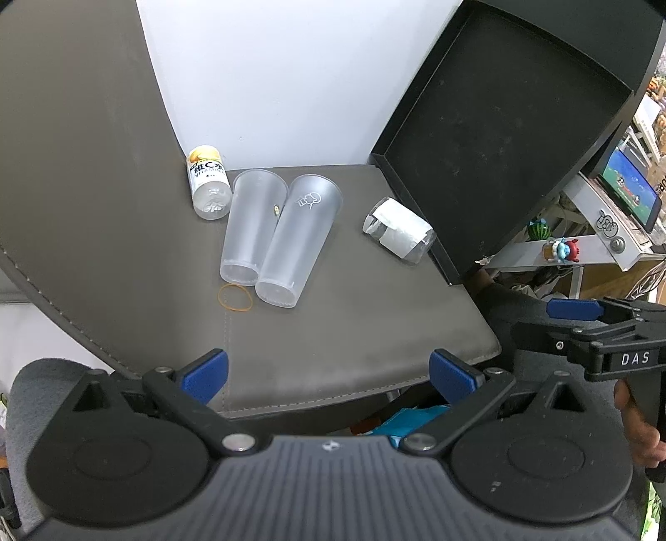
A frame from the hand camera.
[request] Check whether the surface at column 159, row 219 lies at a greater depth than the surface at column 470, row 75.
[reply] No
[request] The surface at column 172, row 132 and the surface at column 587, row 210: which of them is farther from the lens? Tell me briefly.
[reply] The surface at column 172, row 132, I'd say.
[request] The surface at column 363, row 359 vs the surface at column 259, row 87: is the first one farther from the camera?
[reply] No
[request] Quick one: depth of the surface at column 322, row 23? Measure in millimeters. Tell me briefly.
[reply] 382 mm from the camera.
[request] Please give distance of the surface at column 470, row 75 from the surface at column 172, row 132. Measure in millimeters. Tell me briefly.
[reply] Just about 525 mm.
